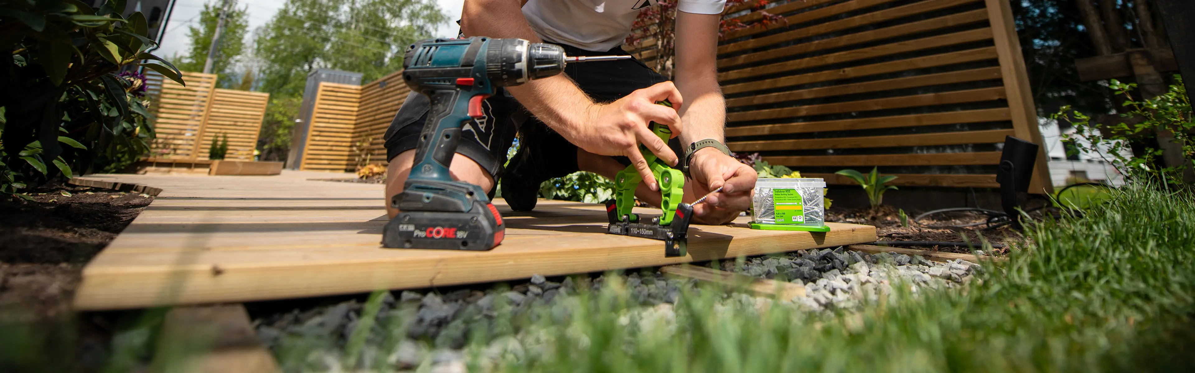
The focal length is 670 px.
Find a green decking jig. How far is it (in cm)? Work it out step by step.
Location: (667, 202)
Edges: (658, 103), (664, 255)
Apparent span = √((664 − 658)² + (255 − 103)²) = 152 px
Actual span ≈ 18.9 cm
Depth = focal length × actual span ÷ apparent span = 670 × 18.9 ÷ 152 = 83.3 cm
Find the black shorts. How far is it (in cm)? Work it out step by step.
Location: (516, 117)
Edges: (387, 153), (667, 79)
Apparent span = √((667 − 387)² + (153 − 79)²) = 290 px
Actual span ≈ 45.9 cm
Depth = focal length × actual span ÷ apparent span = 670 × 45.9 ÷ 290 = 106.0 cm
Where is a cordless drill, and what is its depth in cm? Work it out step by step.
Location: (441, 135)
Edges: (422, 248), (494, 39)
Apparent span = √((494 − 422)² + (248 − 39)²) = 221 px
Actual span ≈ 24.0 cm
Depth = focal length × actual span ÷ apparent span = 670 × 24.0 ÷ 221 = 72.8 cm
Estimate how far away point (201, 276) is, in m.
0.535
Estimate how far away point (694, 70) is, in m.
1.164
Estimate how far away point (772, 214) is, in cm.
106.5
